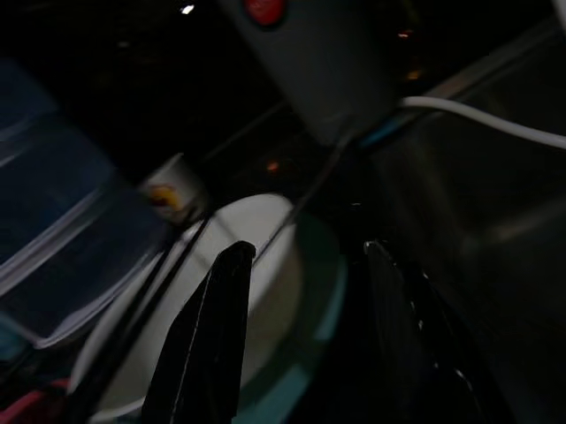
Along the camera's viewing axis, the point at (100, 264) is 16.1 in out.
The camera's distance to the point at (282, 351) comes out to 6.7 in.
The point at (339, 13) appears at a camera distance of 12.9 in.
